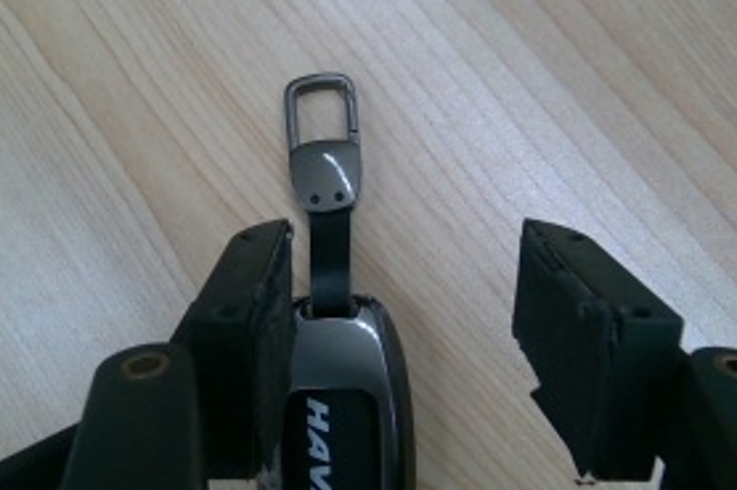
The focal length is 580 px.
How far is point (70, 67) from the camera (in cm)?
18.4
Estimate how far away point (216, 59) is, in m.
0.181
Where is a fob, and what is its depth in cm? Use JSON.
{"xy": [335, 478], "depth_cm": 14.8}
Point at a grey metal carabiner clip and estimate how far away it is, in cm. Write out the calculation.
Pixel: (324, 160)
Endpoints: (291, 144), (357, 139)
Size in pixels = √((357 − 291)² + (144 − 139)²) = 66 px
Actual size ≈ 2.0 cm
Depth = focal length × actual size ÷ size in pixels = 580 × 2.0 ÷ 66 = 17.6 cm
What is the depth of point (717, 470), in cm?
5.8
